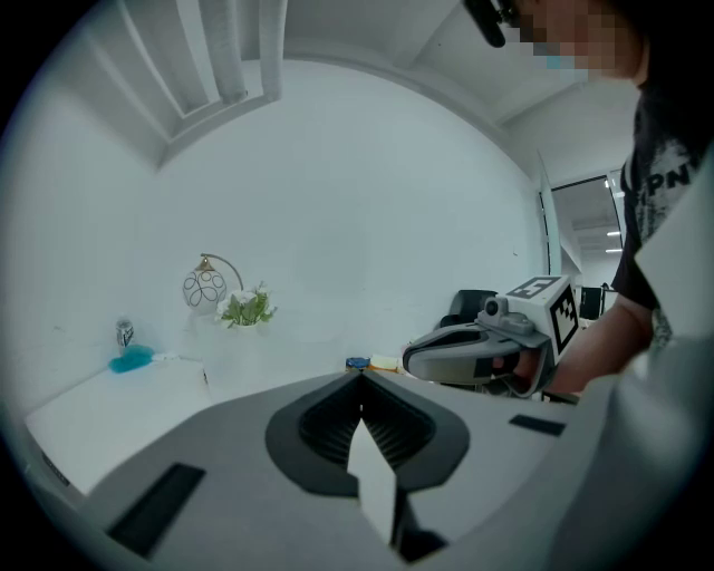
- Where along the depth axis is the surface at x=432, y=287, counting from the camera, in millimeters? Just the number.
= 793
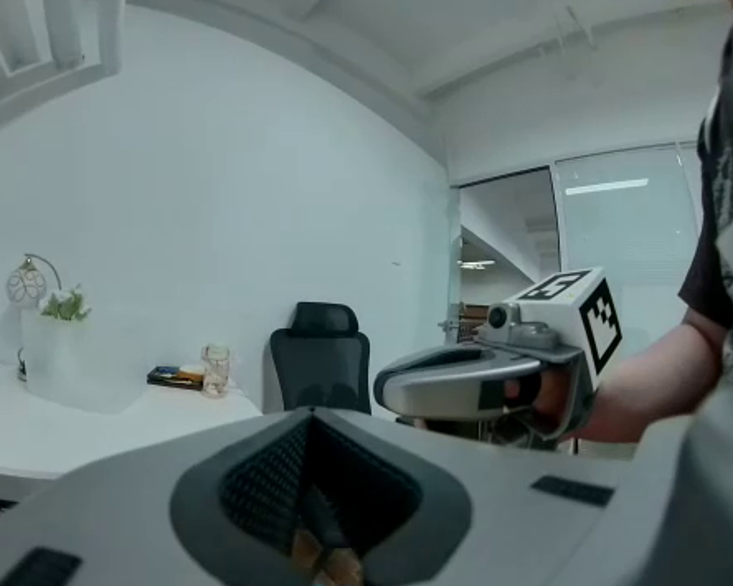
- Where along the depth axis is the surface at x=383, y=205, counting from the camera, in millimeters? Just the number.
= 1652
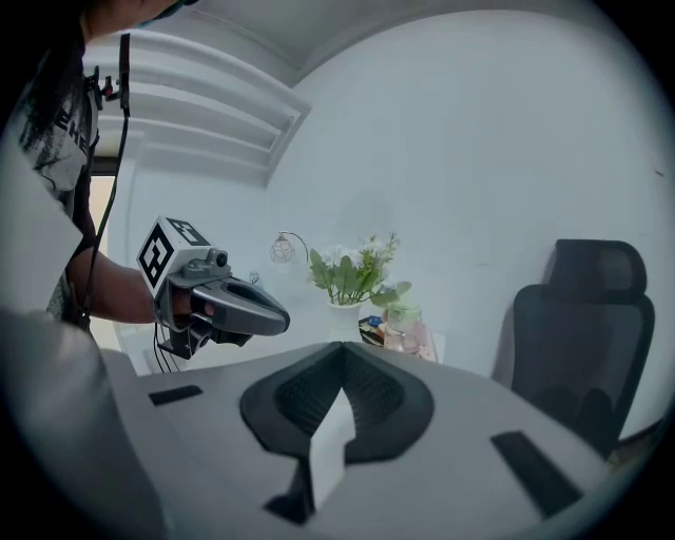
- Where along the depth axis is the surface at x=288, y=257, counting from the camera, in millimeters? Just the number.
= 785
